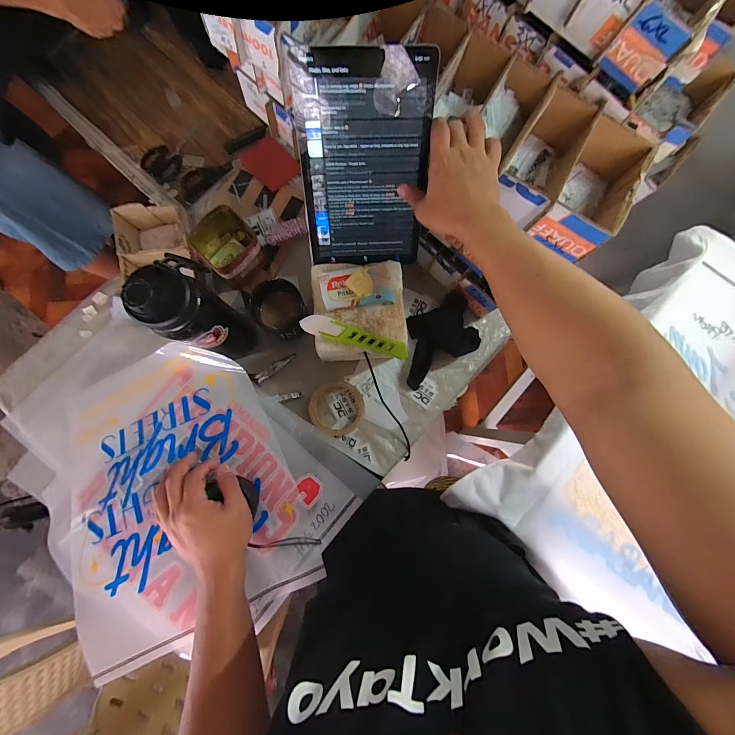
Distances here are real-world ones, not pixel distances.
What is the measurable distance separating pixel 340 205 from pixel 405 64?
164mm

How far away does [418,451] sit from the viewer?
36.01 inches

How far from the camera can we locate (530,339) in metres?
0.301

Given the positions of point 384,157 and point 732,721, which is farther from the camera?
point 384,157

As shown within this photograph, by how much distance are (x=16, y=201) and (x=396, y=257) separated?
2.846ft

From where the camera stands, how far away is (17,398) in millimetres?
545

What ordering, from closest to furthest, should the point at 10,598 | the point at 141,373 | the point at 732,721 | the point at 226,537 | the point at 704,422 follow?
the point at 732,721 → the point at 704,422 → the point at 226,537 → the point at 141,373 → the point at 10,598

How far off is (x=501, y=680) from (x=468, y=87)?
0.662 m

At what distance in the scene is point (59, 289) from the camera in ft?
4.317

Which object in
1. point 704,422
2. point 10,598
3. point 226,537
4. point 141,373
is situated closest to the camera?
point 704,422

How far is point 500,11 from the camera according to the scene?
17.42 inches

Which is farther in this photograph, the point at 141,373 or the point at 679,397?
the point at 141,373

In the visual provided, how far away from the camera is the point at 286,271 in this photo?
60.9 cm

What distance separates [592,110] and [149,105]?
81.6 cm

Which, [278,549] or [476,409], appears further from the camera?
[476,409]

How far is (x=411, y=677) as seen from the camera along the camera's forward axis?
0.698ft

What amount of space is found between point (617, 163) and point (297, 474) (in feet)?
2.051

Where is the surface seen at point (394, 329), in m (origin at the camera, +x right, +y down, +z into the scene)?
(0.040, -0.057, 0.495)

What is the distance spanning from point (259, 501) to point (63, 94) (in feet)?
2.991

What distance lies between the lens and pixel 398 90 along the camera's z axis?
0.375 metres

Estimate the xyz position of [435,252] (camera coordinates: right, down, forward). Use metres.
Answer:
(0.115, -0.195, 0.560)

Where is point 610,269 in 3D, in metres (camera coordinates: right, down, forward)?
(0.715, -0.288, 0.969)

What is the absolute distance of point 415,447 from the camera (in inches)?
35.92
